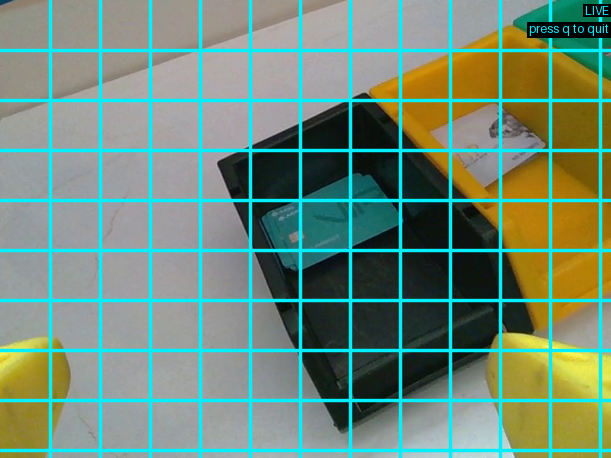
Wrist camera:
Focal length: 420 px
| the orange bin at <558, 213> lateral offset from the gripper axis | right by 20 cm |
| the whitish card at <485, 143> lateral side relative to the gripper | right |
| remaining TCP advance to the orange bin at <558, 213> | 19 cm |
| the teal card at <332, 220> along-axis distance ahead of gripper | 21 cm |
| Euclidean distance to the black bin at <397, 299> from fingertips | 21 cm |
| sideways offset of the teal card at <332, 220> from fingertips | right by 4 cm |
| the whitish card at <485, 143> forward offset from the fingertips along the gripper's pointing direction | 24 cm |
